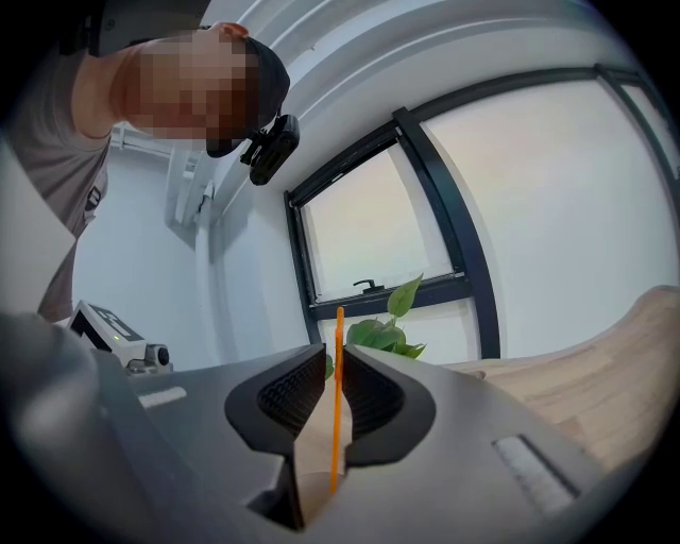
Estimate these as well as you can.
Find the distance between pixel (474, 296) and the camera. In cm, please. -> approx. 46.0cm
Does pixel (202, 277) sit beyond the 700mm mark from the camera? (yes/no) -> yes
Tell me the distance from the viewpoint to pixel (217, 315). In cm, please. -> approx. 120.0cm
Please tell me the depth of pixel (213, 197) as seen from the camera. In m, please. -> approx. 1.135m
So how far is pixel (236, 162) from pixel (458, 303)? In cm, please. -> approx. 151.4cm
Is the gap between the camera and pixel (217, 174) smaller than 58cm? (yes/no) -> no
